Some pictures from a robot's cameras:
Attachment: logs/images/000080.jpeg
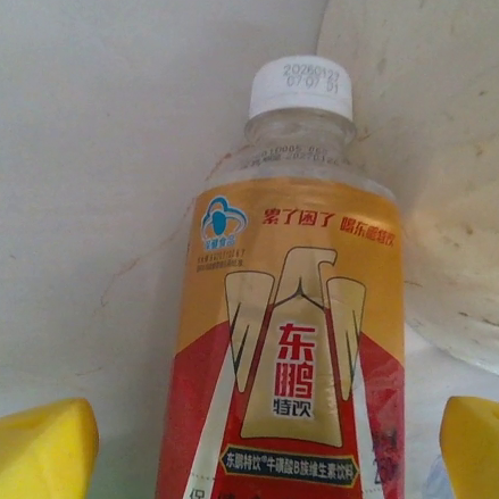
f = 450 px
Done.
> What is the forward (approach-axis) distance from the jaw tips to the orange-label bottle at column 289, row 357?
0.3 in
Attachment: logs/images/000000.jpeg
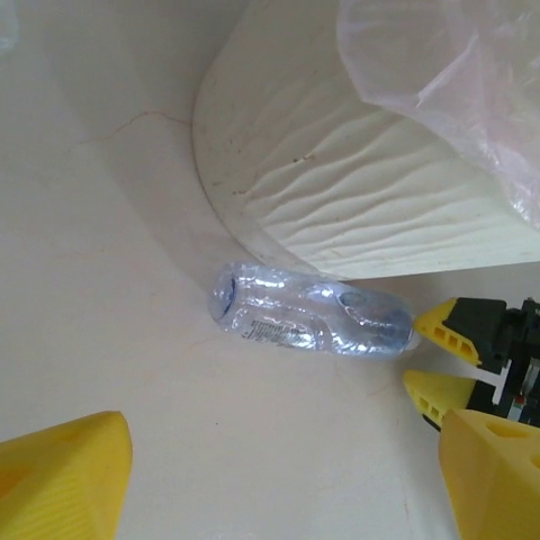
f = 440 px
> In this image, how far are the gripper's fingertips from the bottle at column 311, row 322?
8.5 in
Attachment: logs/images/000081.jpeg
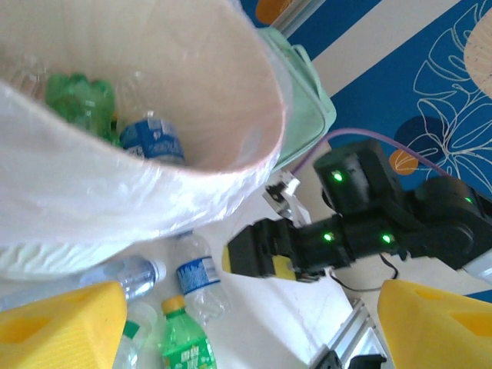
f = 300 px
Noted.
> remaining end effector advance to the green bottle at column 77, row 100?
8.9 in
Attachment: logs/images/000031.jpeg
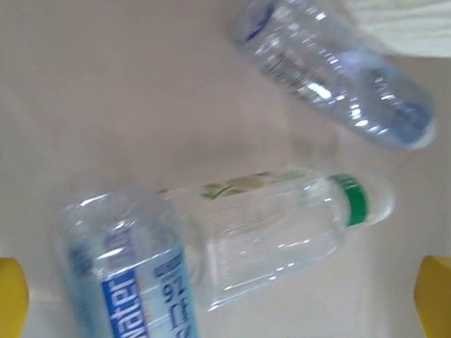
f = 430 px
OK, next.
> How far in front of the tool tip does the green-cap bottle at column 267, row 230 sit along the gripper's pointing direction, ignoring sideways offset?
4.5 in
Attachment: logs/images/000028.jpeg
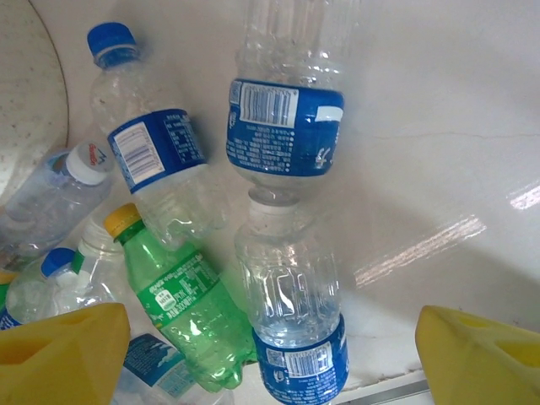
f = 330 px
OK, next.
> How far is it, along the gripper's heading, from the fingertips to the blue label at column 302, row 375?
2.6 in
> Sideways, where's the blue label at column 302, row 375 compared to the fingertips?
Right by 0.8 in
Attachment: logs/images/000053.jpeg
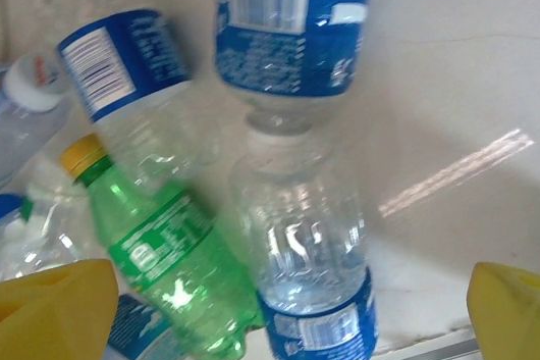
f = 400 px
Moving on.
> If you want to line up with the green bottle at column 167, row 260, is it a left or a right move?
Left
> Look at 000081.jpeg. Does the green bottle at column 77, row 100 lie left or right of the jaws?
Left
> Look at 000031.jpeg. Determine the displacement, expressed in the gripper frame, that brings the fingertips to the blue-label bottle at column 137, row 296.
Left by 1.4 in, down by 3.3 in, forward by 2.8 in
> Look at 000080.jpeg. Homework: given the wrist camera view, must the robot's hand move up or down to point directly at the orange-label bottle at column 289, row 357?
Up
